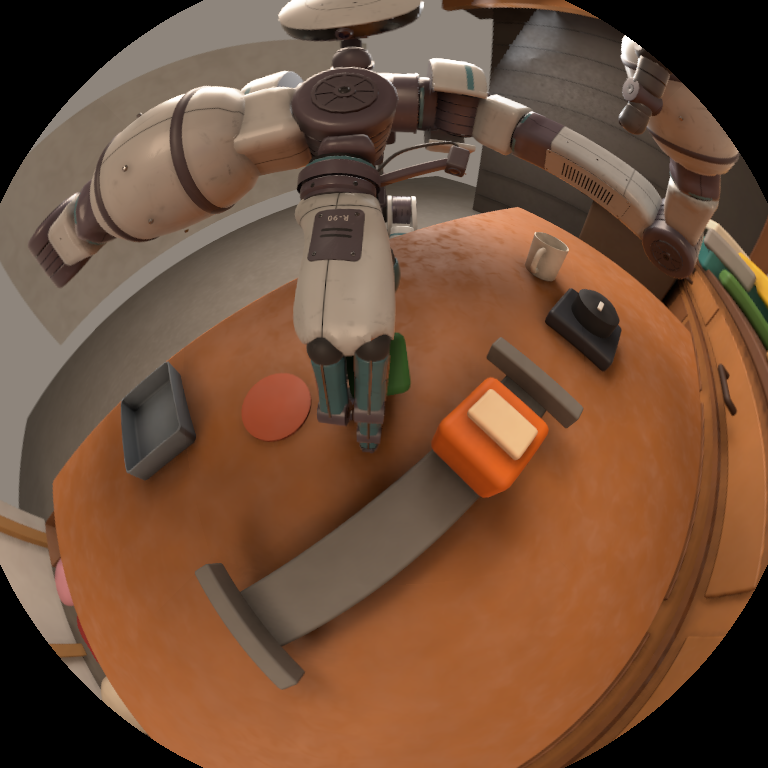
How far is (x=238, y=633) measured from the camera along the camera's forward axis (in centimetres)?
10.2

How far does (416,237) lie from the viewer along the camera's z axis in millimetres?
488

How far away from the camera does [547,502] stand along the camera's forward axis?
206mm

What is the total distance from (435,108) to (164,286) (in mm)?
3037

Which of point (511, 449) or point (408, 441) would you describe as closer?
point (511, 449)

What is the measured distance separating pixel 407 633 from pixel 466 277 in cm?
49.2

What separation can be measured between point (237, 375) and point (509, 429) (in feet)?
1.019

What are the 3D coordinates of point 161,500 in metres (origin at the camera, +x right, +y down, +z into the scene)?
(-0.265, 0.139, 0.200)

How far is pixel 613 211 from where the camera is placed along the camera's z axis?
9.63 inches

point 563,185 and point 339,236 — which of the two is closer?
point 339,236

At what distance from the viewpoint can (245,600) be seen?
0.135 meters

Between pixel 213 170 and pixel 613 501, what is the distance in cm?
50.3

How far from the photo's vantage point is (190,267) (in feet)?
6.791

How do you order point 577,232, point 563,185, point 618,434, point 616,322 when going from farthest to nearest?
point 577,232 → point 563,185 → point 616,322 → point 618,434

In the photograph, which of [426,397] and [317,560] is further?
[426,397]

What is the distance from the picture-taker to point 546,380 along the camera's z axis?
22.1 centimetres

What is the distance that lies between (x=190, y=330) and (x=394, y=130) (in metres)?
1.847

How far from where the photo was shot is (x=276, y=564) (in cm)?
18.0

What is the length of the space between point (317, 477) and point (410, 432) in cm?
10.2

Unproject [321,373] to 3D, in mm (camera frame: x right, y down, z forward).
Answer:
(-39, -7, 157)

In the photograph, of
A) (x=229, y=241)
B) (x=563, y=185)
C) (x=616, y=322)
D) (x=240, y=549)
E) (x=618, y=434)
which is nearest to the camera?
(x=240, y=549)

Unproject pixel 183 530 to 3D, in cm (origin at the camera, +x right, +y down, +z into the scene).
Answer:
(-21.9, 16.0, 18.5)

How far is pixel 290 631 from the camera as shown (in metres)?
0.125
